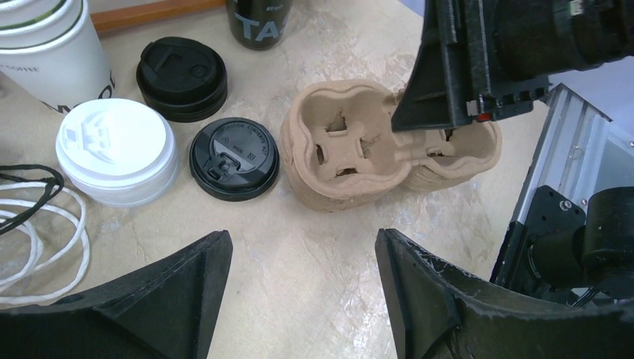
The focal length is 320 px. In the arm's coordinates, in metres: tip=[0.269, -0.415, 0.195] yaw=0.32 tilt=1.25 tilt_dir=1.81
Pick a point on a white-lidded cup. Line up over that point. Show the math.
White-lidded cup: at (115, 142)
Where the gripper would land: (272, 281)
Gap right in the image ≈ -0.143 m
Gap up in the image ≈ 0.102 m
Image right, in the arm's axes = (cos(yaw), sin(yaw)) = (cos(0.32), sin(0.32)) = (0.949, 0.315)
Image up, in the arm's axes = (-sin(yaw), cos(yaw)) = (-0.315, 0.949)
Move = gap right * image right + gap up * image up = -0.143 * (0.949, 0.315) + 0.102 * (-0.315, 0.949) = (-0.168, 0.052) m
Target = tip + move = (0.269, -0.415) + (-0.168, 0.052) = (0.101, -0.363) m
Distance to move = sqrt((-0.168)^2 + 0.052^2) = 0.176 m
Lined up already (within 0.02 m)? 0.176 >= 0.02, so no
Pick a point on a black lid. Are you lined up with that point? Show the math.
Black lid: at (181, 70)
Where the gripper would land: (272, 281)
Gap right in the image ≈ -0.107 m
Gap up in the image ≈ 0.195 m
Image right, in the arm's axes = (cos(yaw), sin(yaw)) = (cos(0.32), sin(0.32)) = (0.949, 0.315)
Image up, in the arm's axes = (-sin(yaw), cos(yaw)) = (-0.315, 0.949)
Move = gap right * image right + gap up * image up = -0.107 * (0.949, 0.315) + 0.195 * (-0.315, 0.949) = (-0.163, 0.151) m
Target = tip + move = (0.269, -0.415) + (-0.163, 0.151) = (0.106, -0.264) m
Distance to move = sqrt((-0.163)^2 + 0.151^2) = 0.222 m
Lined up (within 0.02 m)? 0.222 >= 0.02, so no
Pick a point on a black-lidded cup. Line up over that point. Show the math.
Black-lidded cup: at (258, 16)
Where the gripper would land: (272, 281)
Gap right in the image ≈ -0.037 m
Gap up in the image ≈ 0.258 m
Image right, in the arm's axes = (cos(yaw), sin(yaw)) = (cos(0.32), sin(0.32)) = (0.949, 0.315)
Image up, in the arm's axes = (-sin(yaw), cos(yaw)) = (-0.315, 0.949)
Move = gap right * image right + gap up * image up = -0.037 * (0.949, 0.315) + 0.258 * (-0.315, 0.949) = (-0.116, 0.233) m
Target = tip + move = (0.269, -0.415) + (-0.116, 0.233) = (0.153, -0.182) m
Distance to move = sqrt((-0.116)^2 + 0.233^2) = 0.260 m
Lined up already (within 0.02 m)? 0.260 >= 0.02, so no
